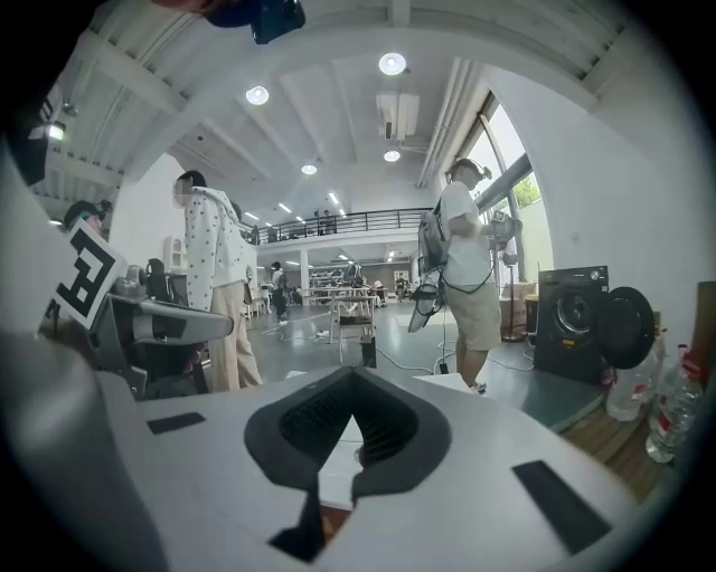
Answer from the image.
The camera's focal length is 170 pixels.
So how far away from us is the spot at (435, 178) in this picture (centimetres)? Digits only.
479
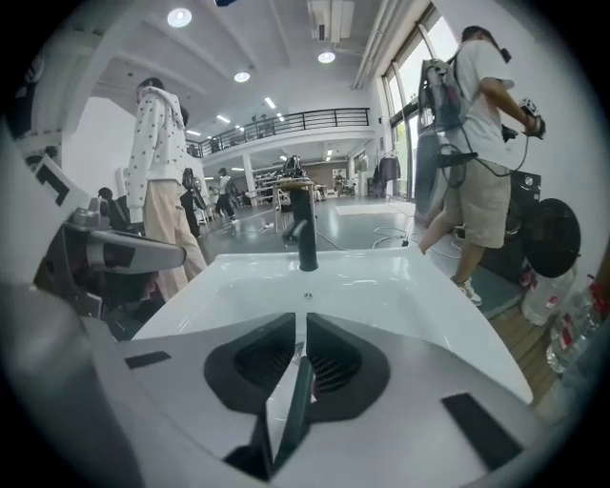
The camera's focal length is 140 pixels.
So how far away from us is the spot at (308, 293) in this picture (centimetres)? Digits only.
28
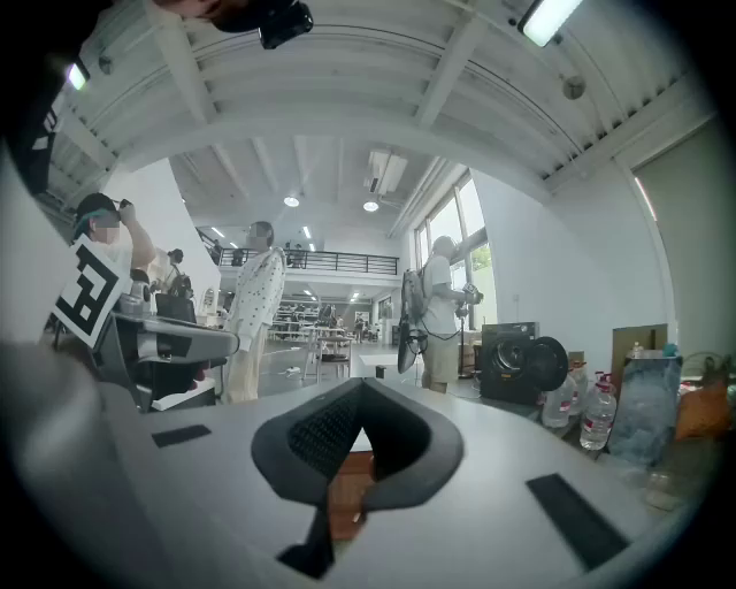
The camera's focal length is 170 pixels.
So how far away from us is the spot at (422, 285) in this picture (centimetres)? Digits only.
142
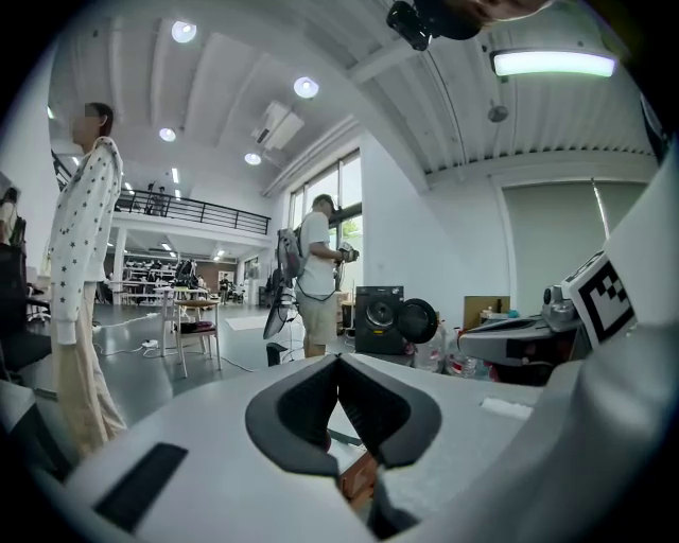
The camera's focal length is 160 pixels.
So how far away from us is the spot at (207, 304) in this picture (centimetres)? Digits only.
115
